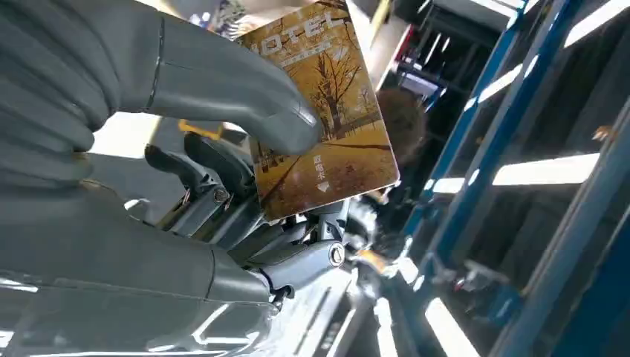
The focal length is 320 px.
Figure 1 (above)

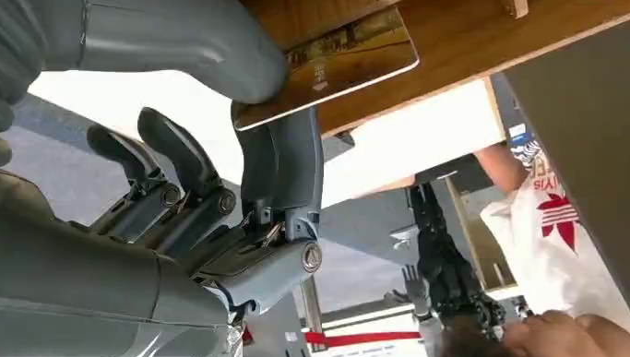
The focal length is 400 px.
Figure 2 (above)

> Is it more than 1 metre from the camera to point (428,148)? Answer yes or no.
No.
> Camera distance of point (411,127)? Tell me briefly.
The camera is 0.46 metres from point (411,127).
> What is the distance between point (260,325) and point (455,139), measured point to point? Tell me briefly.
~0.95 metres
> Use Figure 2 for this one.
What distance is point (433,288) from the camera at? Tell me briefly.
The depth is 1.91 metres.
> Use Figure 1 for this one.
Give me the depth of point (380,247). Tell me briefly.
2.23 metres, roughly.
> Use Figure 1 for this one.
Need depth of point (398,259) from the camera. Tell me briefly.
Maybe 2.18 metres.
